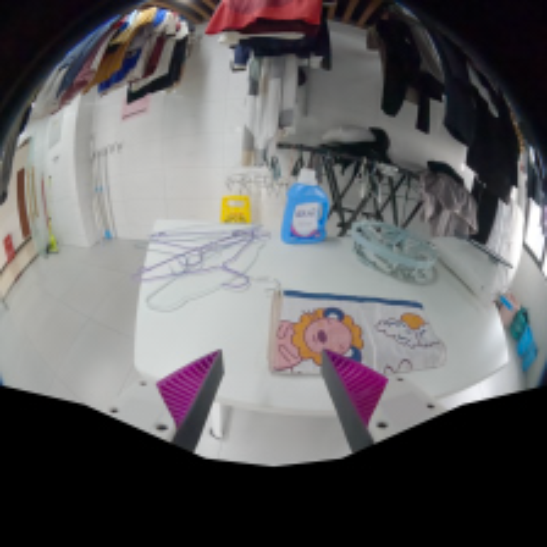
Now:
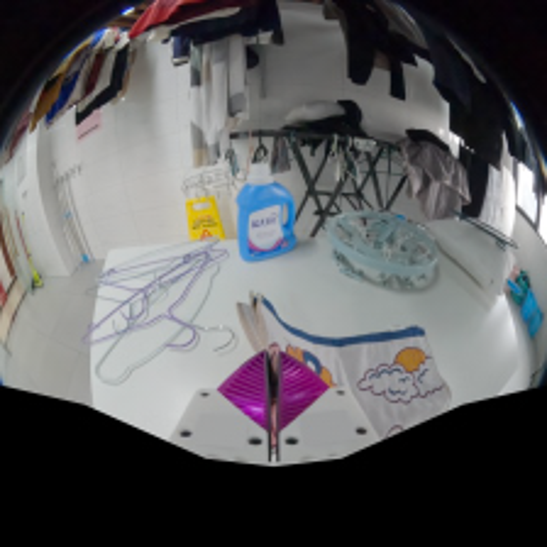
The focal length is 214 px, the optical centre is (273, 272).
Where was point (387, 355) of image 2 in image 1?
[394, 313]
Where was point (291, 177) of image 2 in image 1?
hidden
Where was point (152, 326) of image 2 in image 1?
[208, 273]
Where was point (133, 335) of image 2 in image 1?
[188, 277]
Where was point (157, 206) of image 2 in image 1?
[192, 197]
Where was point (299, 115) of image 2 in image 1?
[335, 137]
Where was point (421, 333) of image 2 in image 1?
[420, 306]
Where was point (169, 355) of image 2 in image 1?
[224, 292]
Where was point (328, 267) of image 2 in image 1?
[350, 256]
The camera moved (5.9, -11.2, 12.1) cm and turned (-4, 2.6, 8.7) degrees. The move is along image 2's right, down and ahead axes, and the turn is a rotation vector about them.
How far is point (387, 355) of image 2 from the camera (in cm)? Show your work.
Same point in image 1: (394, 313)
Lens distortion: too large to triangulate
Estimated depth: about 29.2 cm
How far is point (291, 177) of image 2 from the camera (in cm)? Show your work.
Same point in image 1: hidden, so can't triangulate
Estimated depth: about 149.7 cm
